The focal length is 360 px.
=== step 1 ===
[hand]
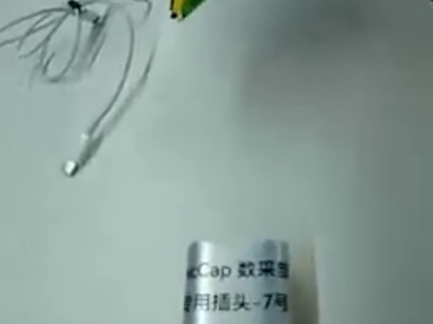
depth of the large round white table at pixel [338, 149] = 17 centimeters
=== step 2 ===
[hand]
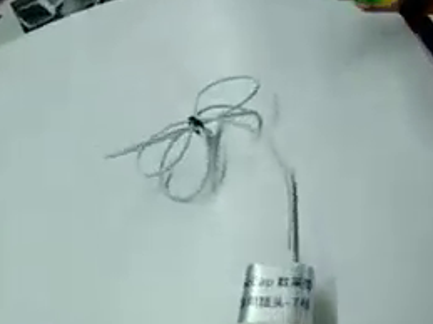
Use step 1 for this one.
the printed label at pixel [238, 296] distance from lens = 11 centimeters
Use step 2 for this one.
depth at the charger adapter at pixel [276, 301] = 15 centimeters
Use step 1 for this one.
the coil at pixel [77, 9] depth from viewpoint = 24 centimeters
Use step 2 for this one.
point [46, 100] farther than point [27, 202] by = 15 centimeters
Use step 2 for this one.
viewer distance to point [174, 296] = 20 centimeters
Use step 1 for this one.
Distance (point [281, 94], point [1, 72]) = 24 centimeters
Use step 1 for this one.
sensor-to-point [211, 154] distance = 18 centimeters
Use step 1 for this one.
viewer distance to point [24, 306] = 15 centimeters
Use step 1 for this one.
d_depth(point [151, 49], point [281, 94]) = 4 centimeters
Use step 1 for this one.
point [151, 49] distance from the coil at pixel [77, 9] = 7 centimeters
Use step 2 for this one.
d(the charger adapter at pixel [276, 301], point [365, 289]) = 6 centimeters
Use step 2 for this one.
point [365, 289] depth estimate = 18 centimeters
